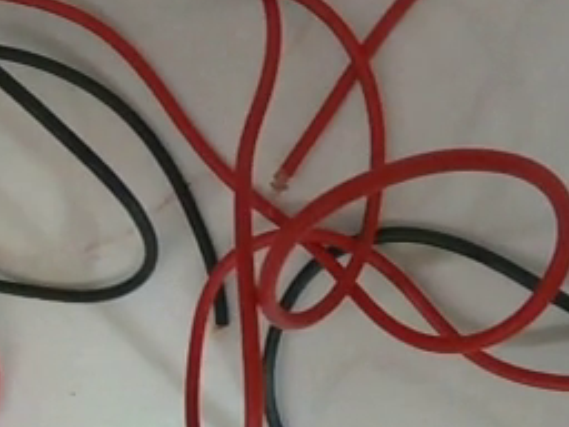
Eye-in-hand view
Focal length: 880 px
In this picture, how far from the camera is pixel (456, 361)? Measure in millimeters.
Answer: 192 millimeters
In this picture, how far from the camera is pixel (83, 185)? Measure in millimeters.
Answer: 206 millimeters
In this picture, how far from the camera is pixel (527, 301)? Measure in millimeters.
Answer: 178 millimeters
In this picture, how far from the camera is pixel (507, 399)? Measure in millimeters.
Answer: 191 millimeters
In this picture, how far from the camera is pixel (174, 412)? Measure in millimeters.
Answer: 209 millimeters
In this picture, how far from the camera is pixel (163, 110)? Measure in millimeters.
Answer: 199 millimeters
